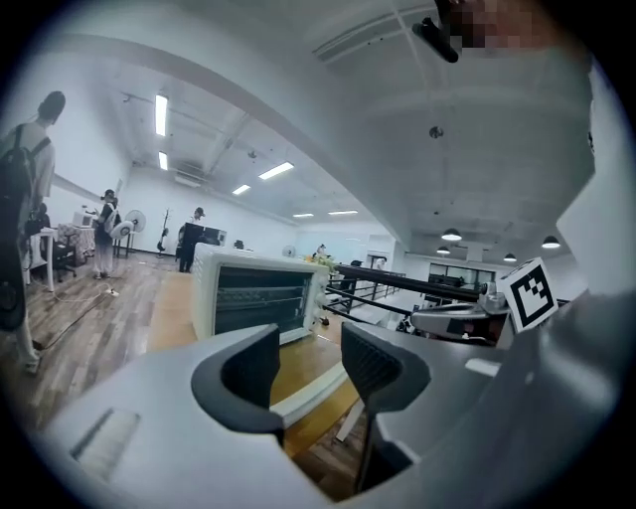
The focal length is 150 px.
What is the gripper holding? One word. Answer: Nothing
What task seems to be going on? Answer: The gripper seems to be approaching a toaster oven on a table, perhaps to operate it.
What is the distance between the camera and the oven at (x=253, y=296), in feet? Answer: about 1.3 feet
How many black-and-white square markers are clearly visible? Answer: There is one black-and-white square marker clearly visible.
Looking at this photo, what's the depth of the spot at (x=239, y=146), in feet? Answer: about 10.1 feet
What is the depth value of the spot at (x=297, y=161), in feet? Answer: about 11.7 feet
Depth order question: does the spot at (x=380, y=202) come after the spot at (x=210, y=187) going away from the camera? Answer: no
